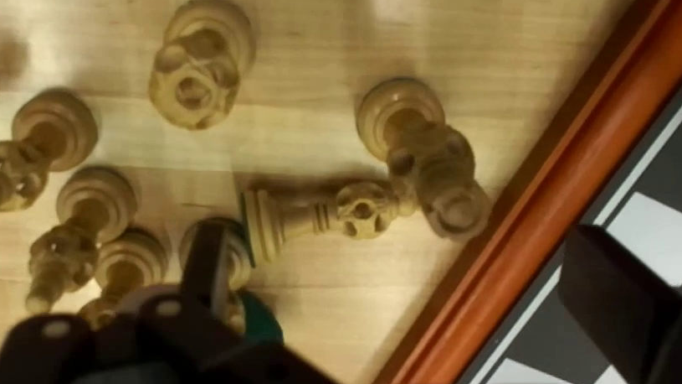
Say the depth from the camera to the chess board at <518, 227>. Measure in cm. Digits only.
23

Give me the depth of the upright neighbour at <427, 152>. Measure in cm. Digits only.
17

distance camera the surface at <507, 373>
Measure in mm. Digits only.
250

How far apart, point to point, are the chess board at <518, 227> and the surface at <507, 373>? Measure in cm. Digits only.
6

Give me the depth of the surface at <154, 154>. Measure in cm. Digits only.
22

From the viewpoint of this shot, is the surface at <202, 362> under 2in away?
no

